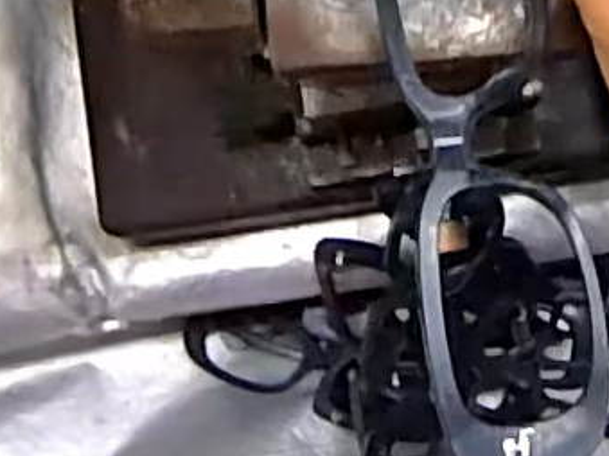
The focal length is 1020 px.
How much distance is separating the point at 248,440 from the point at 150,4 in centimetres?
30.7

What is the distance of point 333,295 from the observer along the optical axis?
0.441 meters

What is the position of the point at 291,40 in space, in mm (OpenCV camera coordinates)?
(-2, -46, 250)

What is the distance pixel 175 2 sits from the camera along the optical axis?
24.8 centimetres

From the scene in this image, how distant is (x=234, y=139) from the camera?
0.392m

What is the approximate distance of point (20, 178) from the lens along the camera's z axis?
442 mm

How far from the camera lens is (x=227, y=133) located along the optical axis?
1.284 ft

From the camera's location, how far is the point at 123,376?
558 mm

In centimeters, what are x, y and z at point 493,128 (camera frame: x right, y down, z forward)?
(7.0, -3.7, 36.9)

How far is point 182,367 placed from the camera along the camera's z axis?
0.563 meters

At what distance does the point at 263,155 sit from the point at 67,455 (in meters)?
0.221

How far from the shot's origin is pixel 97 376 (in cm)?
55.6

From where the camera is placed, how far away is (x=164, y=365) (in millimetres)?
564

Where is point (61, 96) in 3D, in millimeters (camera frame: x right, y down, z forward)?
(-99, -56, 450)
